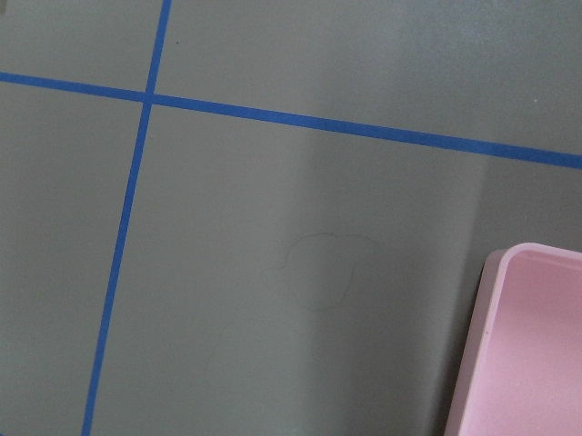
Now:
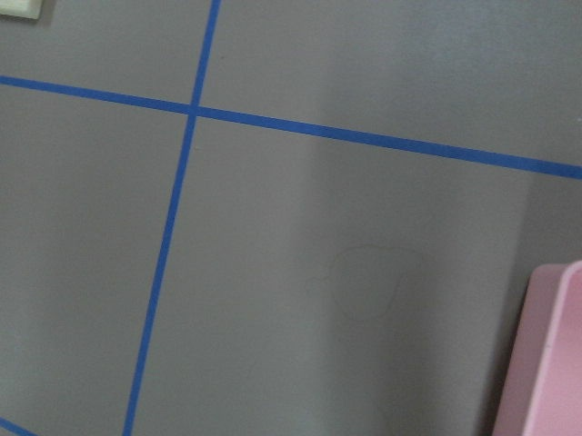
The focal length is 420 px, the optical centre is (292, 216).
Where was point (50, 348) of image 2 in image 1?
[9, 344]
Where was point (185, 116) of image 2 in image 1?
[140, 104]
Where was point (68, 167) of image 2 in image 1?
[24, 159]
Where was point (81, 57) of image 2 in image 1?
[35, 45]
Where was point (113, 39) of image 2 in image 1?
[67, 26]
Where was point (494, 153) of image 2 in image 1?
[448, 136]
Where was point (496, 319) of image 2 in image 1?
[451, 306]
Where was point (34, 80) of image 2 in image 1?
out of view
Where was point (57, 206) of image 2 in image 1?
[14, 199]
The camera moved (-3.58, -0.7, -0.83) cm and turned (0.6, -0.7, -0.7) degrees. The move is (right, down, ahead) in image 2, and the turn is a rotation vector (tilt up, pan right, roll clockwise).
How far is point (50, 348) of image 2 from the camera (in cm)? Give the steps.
In image 1: (9, 344)
Lens distortion: small
Without the rotation = (9, 344) rotated by (-0.6, 0.7, 0.7) degrees = (14, 344)
Disparity in x = 14 - 50 = -36 px
Pixels from centre = 14 - 292 = -278 px
Depth = (focal length * move right - pixels from centre * move ahead) / disparity = (420 * (-3.58) - (-278) * (-0.83)) / (-36) = (-1503.6 - 230.74) / (-36) = -1734.34 / (-36) = 48.2 cm
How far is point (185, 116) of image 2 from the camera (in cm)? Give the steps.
In image 1: (140, 104)
Lens distortion: small
Without the rotation = (140, 104) rotated by (-0.6, 0.7, 0.7) degrees = (148, 107)
Disparity in x = 148 - 185 = -37 px
Pixels from centre = 148 - 292 = -144 px
Depth = (focal length * move right - pixels from centre * move ahead) / disparity = (420 * (-3.58) - (-144) * (-0.83)) / (-37) = (-1503.6 - 119.52) / (-37) = -1623.12 / (-37) = 43.9 cm
